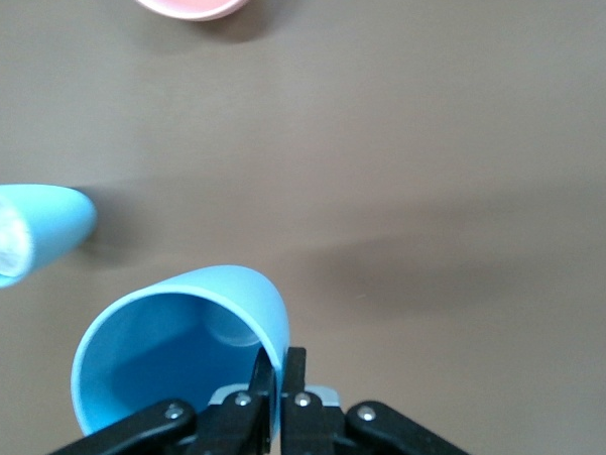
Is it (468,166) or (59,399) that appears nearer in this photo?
(468,166)

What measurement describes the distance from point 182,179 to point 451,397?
36.0cm

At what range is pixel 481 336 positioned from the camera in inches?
15.50

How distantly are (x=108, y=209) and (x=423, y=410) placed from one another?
39.2 cm

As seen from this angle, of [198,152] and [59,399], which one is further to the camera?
[59,399]

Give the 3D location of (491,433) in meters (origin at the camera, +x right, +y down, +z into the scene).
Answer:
(0.206, 0.224, 0.416)

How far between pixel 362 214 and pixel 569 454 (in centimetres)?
35.1

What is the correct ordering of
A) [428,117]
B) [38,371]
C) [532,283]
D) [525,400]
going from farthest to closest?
[38,371] → [525,400] → [532,283] → [428,117]

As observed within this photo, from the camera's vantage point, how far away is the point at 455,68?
13.54 inches

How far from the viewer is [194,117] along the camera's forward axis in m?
0.369

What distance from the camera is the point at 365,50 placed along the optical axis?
34.6cm

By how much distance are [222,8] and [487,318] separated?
1.212 feet

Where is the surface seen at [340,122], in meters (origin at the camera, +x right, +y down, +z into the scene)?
(0.035, -0.097, 0.361)

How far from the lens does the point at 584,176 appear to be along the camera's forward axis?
0.355 m

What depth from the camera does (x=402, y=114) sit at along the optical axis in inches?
13.98

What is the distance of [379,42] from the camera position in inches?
13.55

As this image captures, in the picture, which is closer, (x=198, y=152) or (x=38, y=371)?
(x=198, y=152)

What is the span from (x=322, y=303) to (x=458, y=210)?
0.162 metres

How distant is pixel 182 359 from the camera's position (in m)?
0.210

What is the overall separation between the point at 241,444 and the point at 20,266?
0.281 meters

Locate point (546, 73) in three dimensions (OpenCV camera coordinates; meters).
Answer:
(0.215, -0.137, 0.339)

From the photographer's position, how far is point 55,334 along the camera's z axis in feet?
1.400

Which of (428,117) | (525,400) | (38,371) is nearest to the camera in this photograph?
(428,117)
